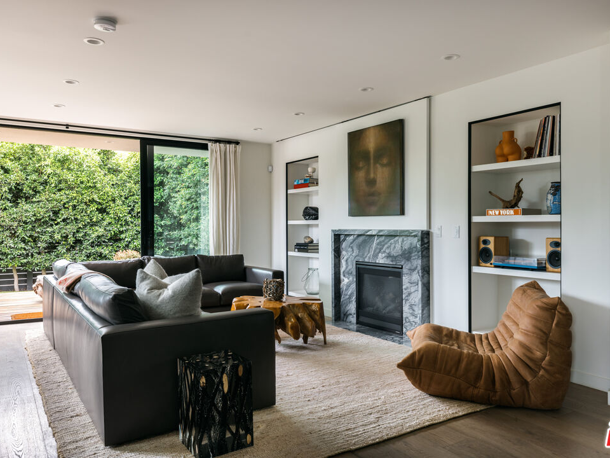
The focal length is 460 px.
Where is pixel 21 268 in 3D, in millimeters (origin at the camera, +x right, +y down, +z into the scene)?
(-5172, 726, 8505)

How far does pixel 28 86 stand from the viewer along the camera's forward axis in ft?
13.8

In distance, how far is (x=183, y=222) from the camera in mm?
6481

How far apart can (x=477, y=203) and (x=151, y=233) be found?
4.17 metres

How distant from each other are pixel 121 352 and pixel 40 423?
0.84m

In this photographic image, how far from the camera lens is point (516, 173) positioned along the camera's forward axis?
4.18 metres

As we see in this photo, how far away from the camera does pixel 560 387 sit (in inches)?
109

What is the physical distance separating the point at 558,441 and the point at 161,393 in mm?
2120

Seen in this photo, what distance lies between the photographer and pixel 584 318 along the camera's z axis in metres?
3.27

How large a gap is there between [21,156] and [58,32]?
22.0 ft

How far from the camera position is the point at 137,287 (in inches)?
110

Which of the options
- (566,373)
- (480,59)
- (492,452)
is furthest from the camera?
(480,59)

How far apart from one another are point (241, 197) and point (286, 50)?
378 cm

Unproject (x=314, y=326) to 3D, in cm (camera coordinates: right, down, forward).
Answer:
(9, 91, 430)

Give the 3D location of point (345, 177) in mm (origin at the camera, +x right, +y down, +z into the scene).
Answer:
(495, -627, 5620)

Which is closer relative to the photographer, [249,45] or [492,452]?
[492,452]

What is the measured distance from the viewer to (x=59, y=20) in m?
2.82

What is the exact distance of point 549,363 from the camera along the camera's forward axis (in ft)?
9.07

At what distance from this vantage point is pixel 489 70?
3.74 m

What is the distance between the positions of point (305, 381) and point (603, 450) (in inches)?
73.1

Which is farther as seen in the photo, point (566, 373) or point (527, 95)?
point (527, 95)

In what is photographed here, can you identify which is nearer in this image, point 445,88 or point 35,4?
point 35,4

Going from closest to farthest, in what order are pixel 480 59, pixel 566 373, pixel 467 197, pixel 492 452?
1. pixel 492 452
2. pixel 566 373
3. pixel 480 59
4. pixel 467 197
